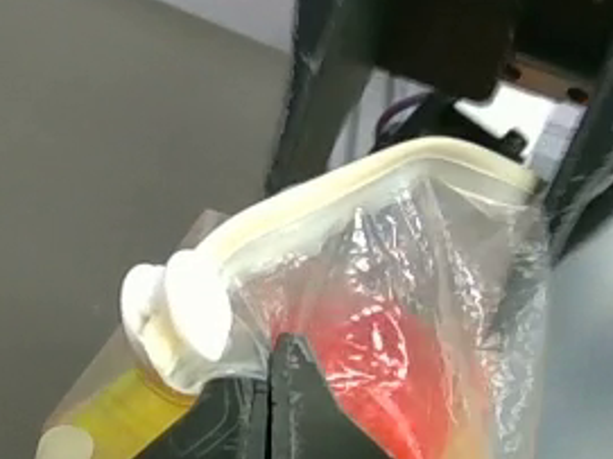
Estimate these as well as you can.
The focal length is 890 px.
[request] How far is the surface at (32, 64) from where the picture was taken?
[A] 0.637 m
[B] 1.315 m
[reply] [A] 0.637 m
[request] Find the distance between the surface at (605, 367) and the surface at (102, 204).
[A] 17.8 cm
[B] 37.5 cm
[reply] [B] 37.5 cm
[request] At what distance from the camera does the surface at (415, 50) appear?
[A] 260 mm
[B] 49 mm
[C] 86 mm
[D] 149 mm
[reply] [A] 260 mm
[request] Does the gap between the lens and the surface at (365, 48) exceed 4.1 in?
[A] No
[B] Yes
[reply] [B] Yes
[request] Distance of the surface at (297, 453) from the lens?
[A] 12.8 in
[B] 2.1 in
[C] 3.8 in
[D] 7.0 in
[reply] [C] 3.8 in
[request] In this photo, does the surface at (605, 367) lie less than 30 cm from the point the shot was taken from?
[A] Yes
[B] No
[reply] [B] No
